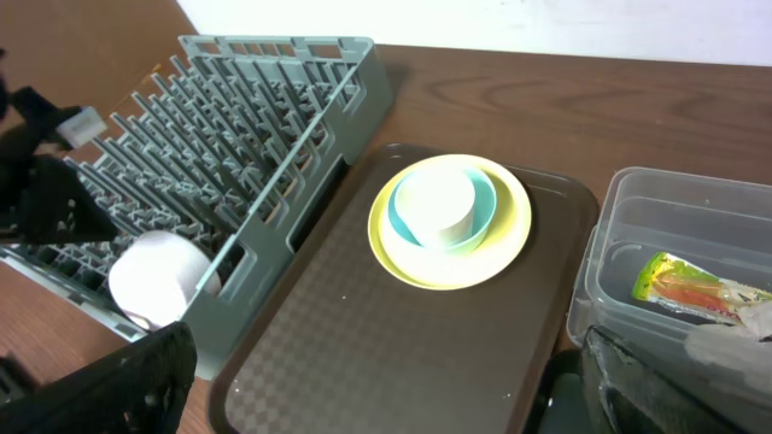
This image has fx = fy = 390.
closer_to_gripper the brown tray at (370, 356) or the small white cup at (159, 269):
the brown tray
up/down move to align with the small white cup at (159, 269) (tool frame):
5.9 inches down
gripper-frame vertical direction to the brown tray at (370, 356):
down
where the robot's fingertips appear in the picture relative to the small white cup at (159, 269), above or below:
below
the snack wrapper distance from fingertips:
13.8 inches
